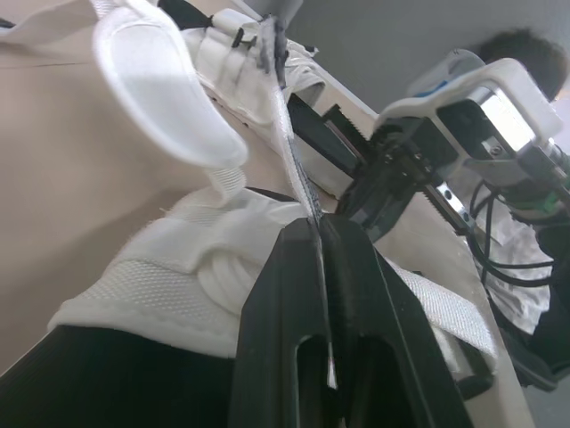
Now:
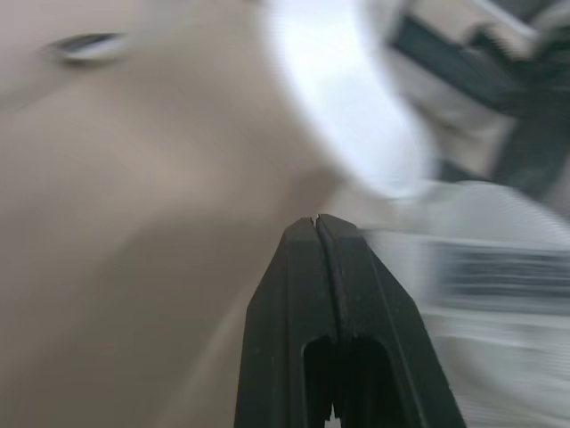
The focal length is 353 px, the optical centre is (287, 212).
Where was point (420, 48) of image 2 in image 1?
[305, 127]
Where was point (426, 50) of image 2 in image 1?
[310, 130]
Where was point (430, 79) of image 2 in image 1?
[311, 153]
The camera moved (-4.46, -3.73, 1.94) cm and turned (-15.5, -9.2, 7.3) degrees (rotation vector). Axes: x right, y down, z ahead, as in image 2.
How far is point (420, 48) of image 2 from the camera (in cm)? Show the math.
Match in image 1: (305, 127)
Lens distortion: small
With the camera's turn undone = (305, 127) rotated by (15.5, 9.2, -7.3) degrees = (349, 7)
Disparity in x = 349 - 420 = -71 px
Pixels from centre = 349 - 287 = 62 px
Depth = (focal length * move right - pixels from centre * move ahead) / disparity = (353 * (-4.46) - 62 * 1.94) / (-71) = (-1574.38 - 120.28) / (-71) = -1694.66 / (-71) = 23.9 cm
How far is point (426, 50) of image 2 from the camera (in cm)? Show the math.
Match in image 1: (310, 130)
Lens distortion: small
With the camera's turn undone = (310, 130) rotated by (15.5, 9.2, -7.3) degrees = (355, 10)
Disparity in x = 355 - 426 = -71 px
Pixels from centre = 355 - 287 = 68 px
Depth = (focal length * move right - pixels from centre * move ahead) / disparity = (353 * (-4.46) - 68 * 1.94) / (-71) = (-1574.38 - 131.92) / (-71) = -1706.3 / (-71) = 24.0 cm
